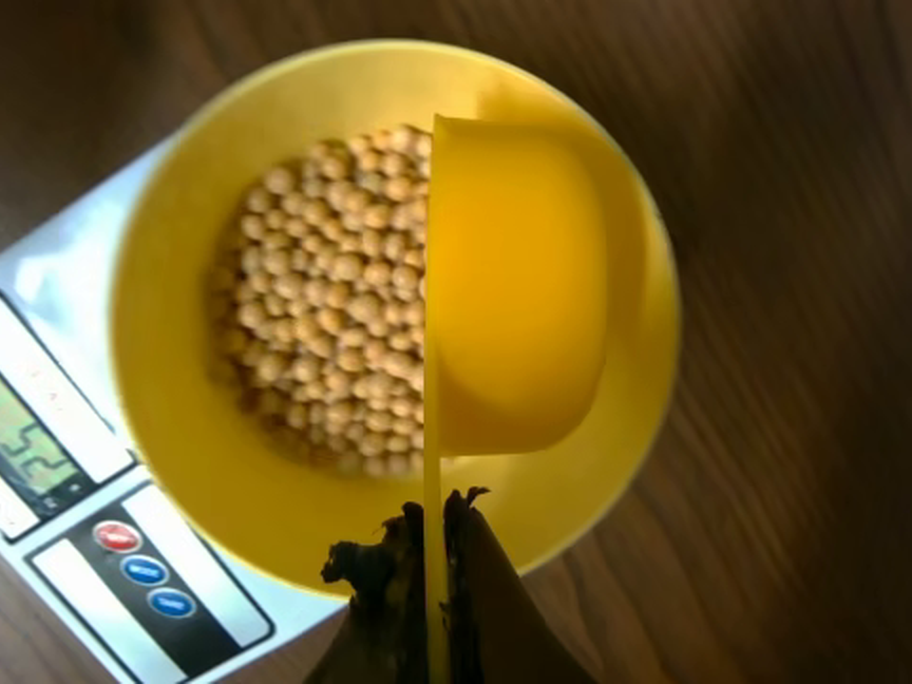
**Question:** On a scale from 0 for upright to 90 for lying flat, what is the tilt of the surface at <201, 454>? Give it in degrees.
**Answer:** ~19°

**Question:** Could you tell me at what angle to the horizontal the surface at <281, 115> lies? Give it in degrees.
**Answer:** ~73°

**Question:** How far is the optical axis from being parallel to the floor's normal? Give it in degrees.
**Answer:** ~15°

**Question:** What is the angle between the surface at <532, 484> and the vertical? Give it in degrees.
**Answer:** ~16°

